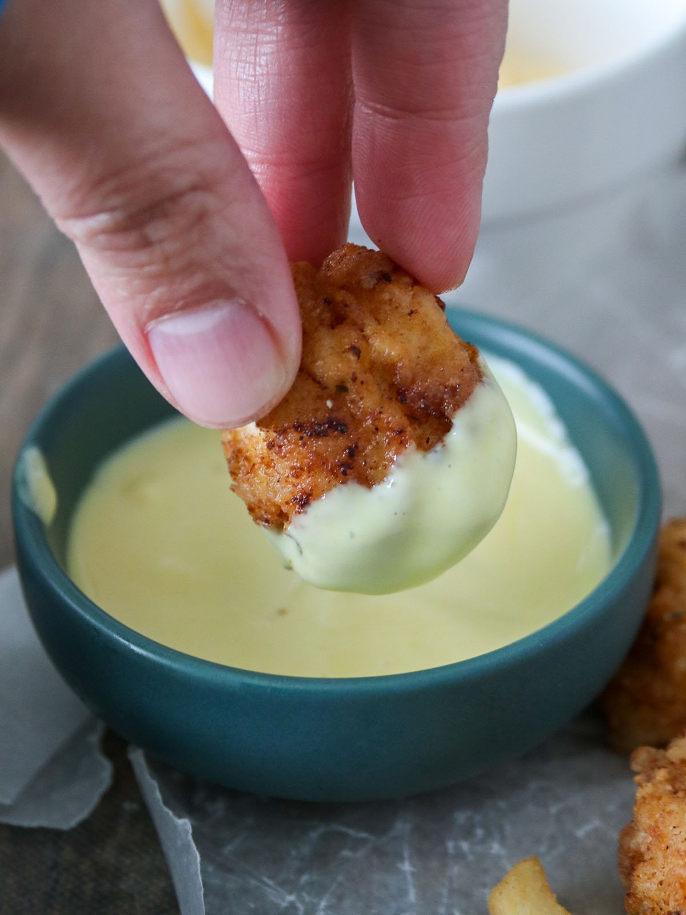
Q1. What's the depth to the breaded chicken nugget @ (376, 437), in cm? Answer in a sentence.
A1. It's 21.2 cm away.

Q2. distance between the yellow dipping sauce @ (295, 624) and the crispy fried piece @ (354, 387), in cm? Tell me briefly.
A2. Around 4.5 cm.

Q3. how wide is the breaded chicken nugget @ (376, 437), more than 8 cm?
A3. No.

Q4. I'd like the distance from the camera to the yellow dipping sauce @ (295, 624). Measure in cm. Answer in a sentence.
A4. I'd estimate 24.1 cm.

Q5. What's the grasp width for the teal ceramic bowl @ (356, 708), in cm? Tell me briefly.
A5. Around 7.9 cm across.

